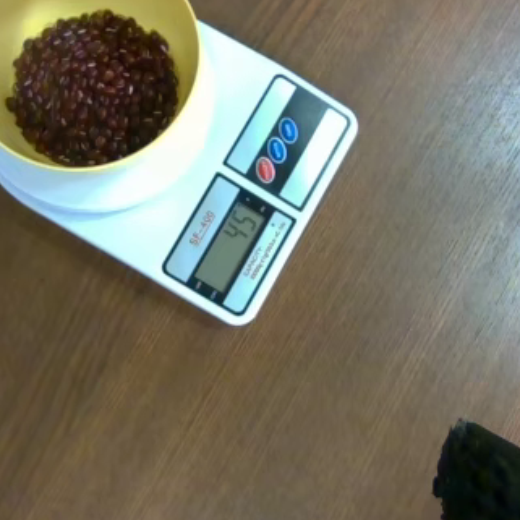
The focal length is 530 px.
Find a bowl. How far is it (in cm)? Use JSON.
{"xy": [12, 15], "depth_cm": 28.0}
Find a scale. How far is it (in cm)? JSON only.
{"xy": [198, 217], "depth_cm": 31.0}
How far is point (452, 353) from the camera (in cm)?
32.5
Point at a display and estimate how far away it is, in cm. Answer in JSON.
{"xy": [216, 269], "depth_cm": 31.0}
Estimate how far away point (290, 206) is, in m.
0.319
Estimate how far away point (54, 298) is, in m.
0.325
